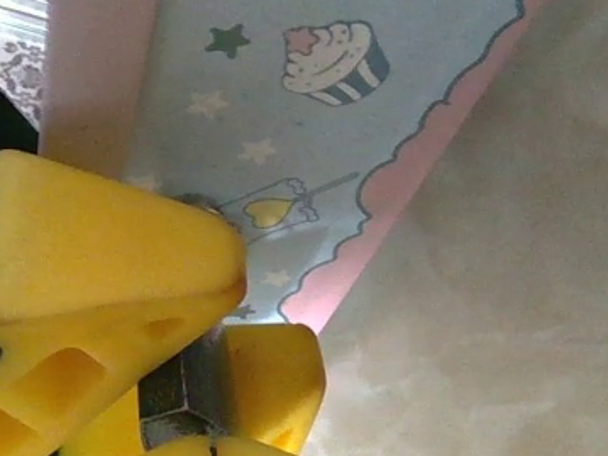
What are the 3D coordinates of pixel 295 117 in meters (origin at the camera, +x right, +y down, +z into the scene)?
(-0.002, -0.017, 0.107)

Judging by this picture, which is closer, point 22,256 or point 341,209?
point 22,256

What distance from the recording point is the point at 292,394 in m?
0.113

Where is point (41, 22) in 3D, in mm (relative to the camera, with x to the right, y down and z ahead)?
(-309, -243, 749)

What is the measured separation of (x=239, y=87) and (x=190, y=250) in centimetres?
2.6

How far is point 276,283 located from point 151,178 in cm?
4.1

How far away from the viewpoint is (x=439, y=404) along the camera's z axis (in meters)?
0.148

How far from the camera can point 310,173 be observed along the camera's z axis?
0.383 feet

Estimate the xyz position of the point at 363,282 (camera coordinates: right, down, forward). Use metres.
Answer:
(0.015, 0.014, 0.182)

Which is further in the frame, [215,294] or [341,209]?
[341,209]

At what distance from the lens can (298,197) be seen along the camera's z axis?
0.120 m

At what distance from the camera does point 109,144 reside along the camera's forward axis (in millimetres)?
103

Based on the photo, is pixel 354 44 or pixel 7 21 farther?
pixel 7 21

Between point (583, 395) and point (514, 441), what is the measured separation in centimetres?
1.7

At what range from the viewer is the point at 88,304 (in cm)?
8.1

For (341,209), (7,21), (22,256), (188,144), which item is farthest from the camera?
(7,21)

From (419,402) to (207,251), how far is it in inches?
3.10

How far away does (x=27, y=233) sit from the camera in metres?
0.085

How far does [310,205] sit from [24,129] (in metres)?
0.098

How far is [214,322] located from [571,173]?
0.249ft

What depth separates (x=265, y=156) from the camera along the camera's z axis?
11.1 centimetres

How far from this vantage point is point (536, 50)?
0.471 ft

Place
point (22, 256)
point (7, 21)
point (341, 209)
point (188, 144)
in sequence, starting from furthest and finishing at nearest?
point (7, 21) > point (341, 209) > point (188, 144) > point (22, 256)
